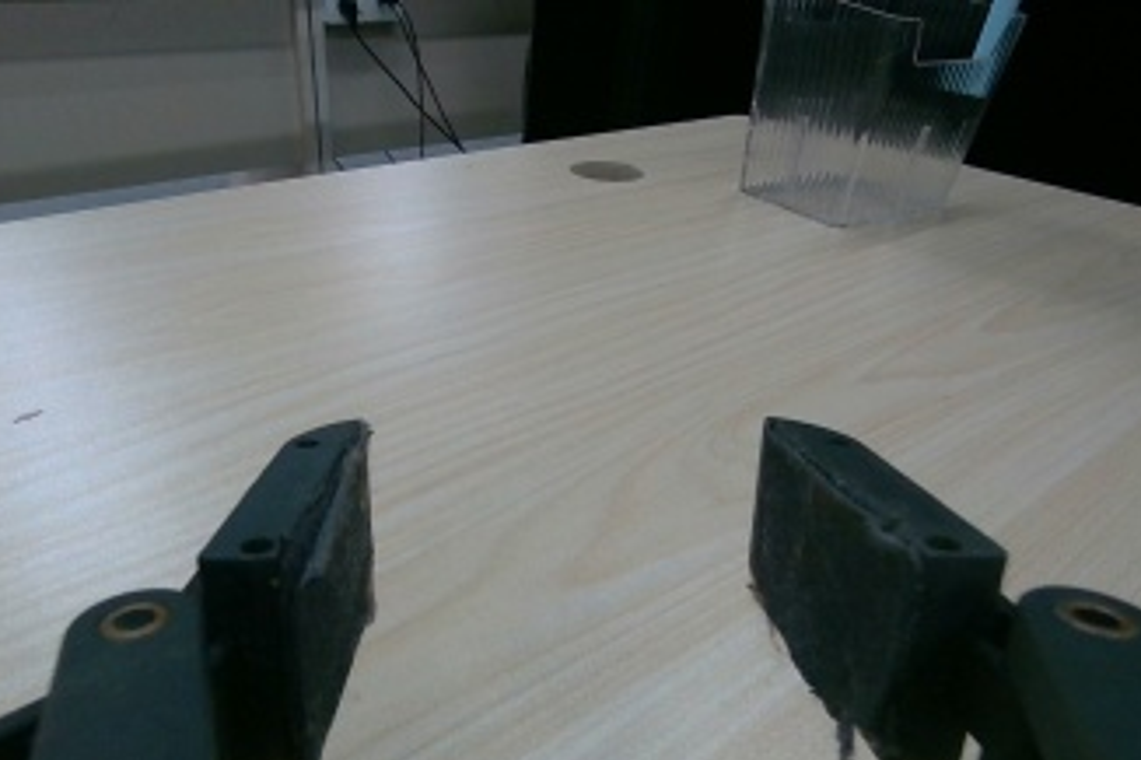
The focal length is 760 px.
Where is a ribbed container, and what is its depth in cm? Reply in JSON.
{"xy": [876, 71], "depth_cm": 37.1}
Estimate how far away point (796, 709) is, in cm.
16.1
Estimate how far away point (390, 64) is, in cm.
150.8
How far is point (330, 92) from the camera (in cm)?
148.3
